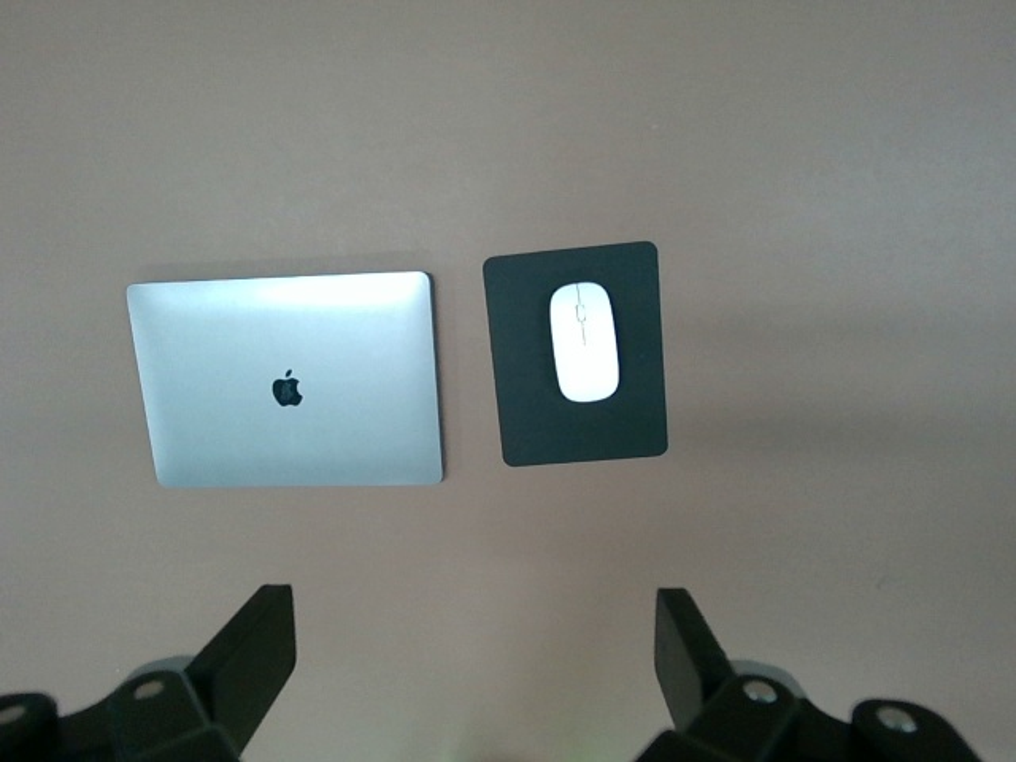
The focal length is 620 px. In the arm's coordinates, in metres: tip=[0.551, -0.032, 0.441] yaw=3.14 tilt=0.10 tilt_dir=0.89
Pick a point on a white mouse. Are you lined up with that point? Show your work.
White mouse: pixel (583, 337)
Where the gripper would land: (530, 376)
Offset right in the image ≈ 0.051 m
Offset up in the image ≈ 0.040 m
Image right, in the arm's axes = (cos(yaw), sin(yaw)) = (cos(3.14), sin(3.14)) = (-1.000, 0.002)
Image up, in the arm's axes = (-sin(yaw), cos(yaw)) = (-0.002, -1.000)
Move = offset right × image right + offset up × image up = 0.051 × (-1.000, 0.002) + 0.040 × (-0.002, -1.000) = (-0.051, -0.040) m
New position = tip + move = (0.551, -0.032) + (-0.051, -0.040) = (0.500, -0.072) m
Distance to move = √((-0.051)² + (-0.040)²) = 0.065 m
Lined up (within 0.02 m)? 0.065 ≥ 0.02, so no
